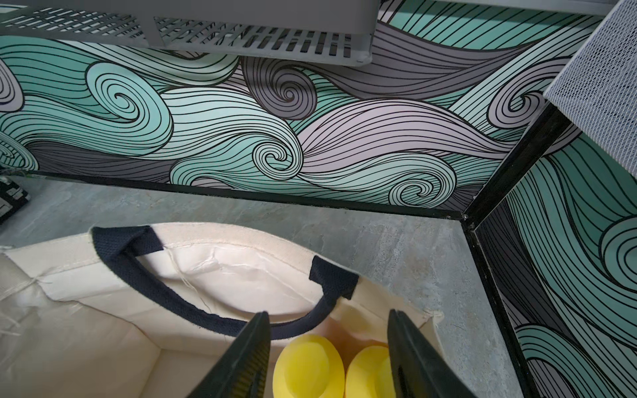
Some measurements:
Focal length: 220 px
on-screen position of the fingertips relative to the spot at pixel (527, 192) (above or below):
below
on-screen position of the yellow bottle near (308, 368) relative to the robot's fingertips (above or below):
below
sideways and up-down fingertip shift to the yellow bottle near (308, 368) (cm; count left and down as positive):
1.2, 7.6
